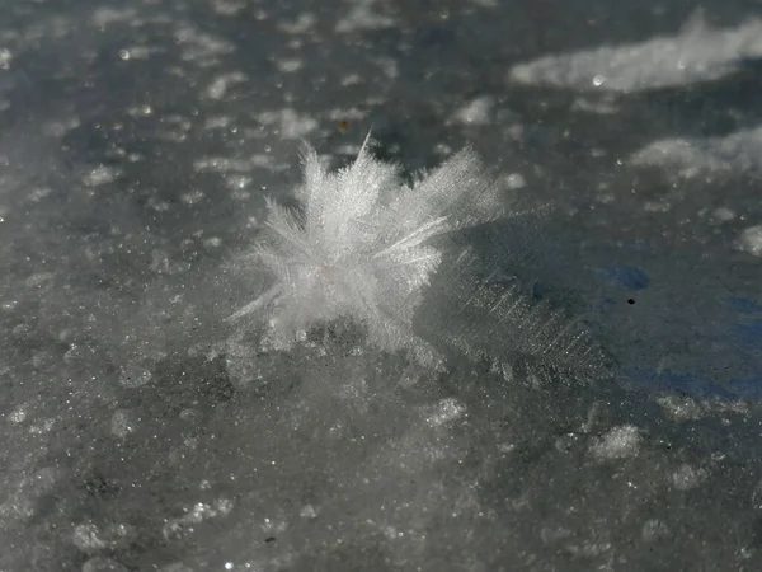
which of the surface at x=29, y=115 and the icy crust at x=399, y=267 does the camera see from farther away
The surface at x=29, y=115.
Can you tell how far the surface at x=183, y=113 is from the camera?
23.7 centimetres.
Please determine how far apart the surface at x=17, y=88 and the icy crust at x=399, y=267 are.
8.2 centimetres.
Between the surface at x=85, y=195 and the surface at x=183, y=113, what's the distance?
2.3 centimetres.
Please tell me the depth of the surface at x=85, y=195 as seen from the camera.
22.5 centimetres.
